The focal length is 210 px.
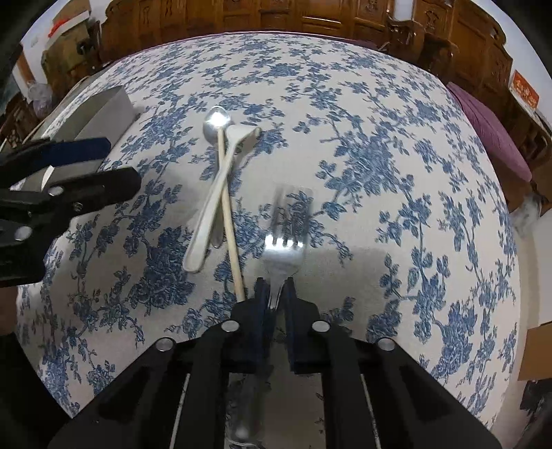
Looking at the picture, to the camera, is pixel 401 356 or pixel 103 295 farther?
pixel 103 295

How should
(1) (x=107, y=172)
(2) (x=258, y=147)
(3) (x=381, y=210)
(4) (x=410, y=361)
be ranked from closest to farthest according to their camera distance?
1. (4) (x=410, y=361)
2. (1) (x=107, y=172)
3. (3) (x=381, y=210)
4. (2) (x=258, y=147)

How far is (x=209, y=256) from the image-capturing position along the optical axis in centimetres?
13.9

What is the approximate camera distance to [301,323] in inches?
3.29

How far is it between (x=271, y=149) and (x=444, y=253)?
0.577 feet

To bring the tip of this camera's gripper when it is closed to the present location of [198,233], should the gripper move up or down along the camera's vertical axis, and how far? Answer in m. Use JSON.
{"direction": "up", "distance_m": 0.036}

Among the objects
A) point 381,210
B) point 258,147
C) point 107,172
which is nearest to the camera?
point 107,172

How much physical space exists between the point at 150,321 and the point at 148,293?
20 mm

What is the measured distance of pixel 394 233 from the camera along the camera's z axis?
144 millimetres

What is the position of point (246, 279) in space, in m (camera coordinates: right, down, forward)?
(-0.018, 0.029, 0.133)

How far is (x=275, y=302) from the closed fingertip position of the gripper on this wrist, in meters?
0.007

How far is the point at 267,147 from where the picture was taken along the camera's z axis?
179 mm

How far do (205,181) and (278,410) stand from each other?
17.6 cm

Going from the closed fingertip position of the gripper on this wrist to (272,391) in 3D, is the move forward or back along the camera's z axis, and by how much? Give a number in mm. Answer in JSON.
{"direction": "back", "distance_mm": 26}

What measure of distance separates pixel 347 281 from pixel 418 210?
94mm

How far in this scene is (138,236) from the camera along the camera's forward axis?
0.479ft

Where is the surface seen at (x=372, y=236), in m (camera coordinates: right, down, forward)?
(0.071, 0.002, 0.143)

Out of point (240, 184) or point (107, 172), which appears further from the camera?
point (240, 184)

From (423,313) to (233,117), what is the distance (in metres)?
0.251

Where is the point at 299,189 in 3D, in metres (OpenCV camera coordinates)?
(0.019, -0.033, 0.160)

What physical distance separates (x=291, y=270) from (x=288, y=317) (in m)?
0.049

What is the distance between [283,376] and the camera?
10.7cm

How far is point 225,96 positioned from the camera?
22.1cm

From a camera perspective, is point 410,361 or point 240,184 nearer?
point 410,361

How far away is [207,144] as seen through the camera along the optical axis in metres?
0.184

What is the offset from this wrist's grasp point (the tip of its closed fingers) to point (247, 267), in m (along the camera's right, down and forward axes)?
(-0.019, -0.014, 0.007)

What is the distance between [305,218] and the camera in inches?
5.88
